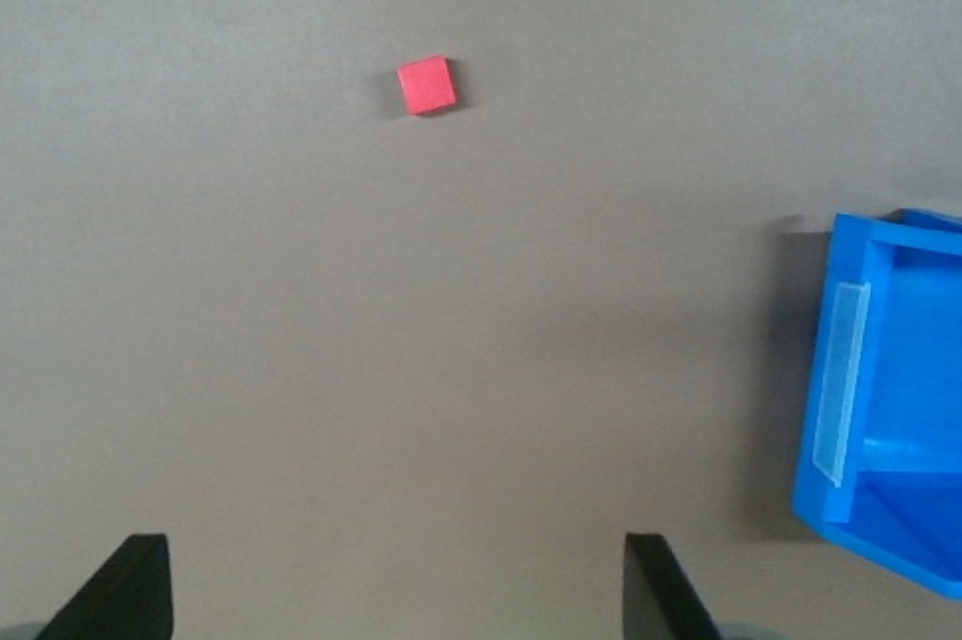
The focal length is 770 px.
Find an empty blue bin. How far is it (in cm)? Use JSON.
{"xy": [947, 237], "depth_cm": 48.3}
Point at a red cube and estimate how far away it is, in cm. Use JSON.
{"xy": [430, 84], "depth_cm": 56.1}
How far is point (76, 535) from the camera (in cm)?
68.3
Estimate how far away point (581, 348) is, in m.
0.623
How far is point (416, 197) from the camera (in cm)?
60.1
